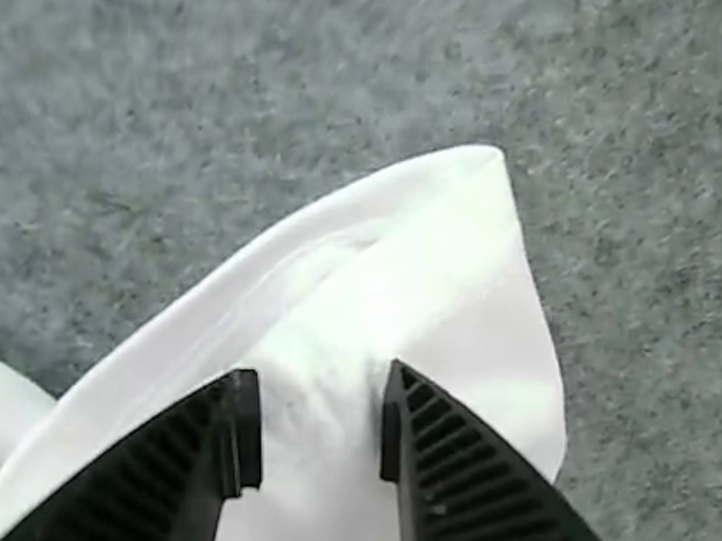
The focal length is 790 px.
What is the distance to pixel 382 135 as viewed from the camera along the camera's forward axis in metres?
0.134

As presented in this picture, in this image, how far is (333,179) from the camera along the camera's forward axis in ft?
0.442

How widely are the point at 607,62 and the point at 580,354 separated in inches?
2.13

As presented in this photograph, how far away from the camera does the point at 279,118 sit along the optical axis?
0.130m

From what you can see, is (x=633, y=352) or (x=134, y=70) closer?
(x=134, y=70)

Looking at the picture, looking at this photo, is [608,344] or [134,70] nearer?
[134,70]

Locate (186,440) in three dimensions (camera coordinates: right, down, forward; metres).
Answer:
(-0.024, 0.023, 0.108)

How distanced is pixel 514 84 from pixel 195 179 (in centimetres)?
5.6

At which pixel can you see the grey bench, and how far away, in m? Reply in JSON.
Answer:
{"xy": [279, 9], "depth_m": 0.124}

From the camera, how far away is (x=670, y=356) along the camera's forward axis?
161 mm

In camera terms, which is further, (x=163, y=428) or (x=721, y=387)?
(x=721, y=387)

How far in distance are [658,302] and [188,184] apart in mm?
90

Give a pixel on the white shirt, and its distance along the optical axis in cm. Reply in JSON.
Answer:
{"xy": [438, 289], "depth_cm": 12.9}

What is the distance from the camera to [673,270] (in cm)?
15.5

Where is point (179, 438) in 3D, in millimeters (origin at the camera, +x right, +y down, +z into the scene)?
(-25, 23, 108)

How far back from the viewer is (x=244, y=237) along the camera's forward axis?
135 millimetres

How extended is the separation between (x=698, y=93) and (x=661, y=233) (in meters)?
0.025

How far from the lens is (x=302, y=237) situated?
5.12 inches

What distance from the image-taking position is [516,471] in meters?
0.100
